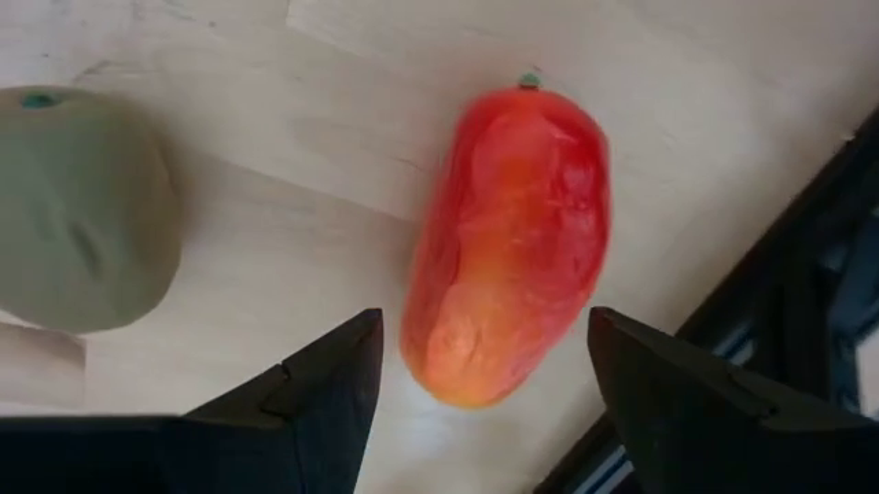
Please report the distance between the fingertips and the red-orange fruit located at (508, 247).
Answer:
2.2 centimeters.
